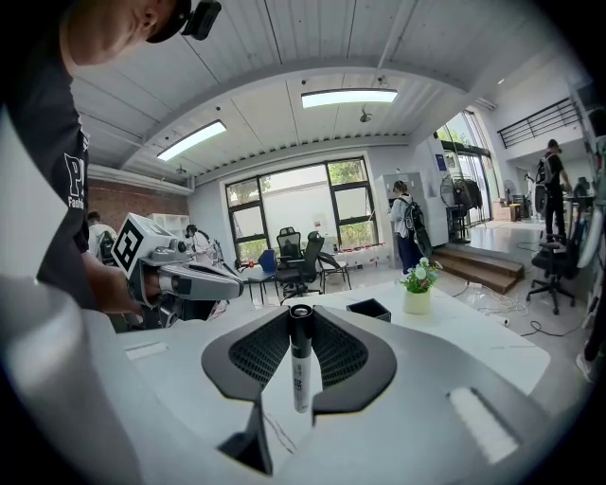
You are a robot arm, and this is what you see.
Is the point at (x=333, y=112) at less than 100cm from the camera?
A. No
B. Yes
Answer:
A
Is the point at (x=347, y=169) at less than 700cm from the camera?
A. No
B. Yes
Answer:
B
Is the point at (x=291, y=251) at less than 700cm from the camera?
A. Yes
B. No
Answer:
A
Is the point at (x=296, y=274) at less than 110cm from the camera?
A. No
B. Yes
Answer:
A
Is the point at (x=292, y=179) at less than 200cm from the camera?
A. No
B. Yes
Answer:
A
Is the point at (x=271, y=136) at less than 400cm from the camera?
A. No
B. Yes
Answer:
B
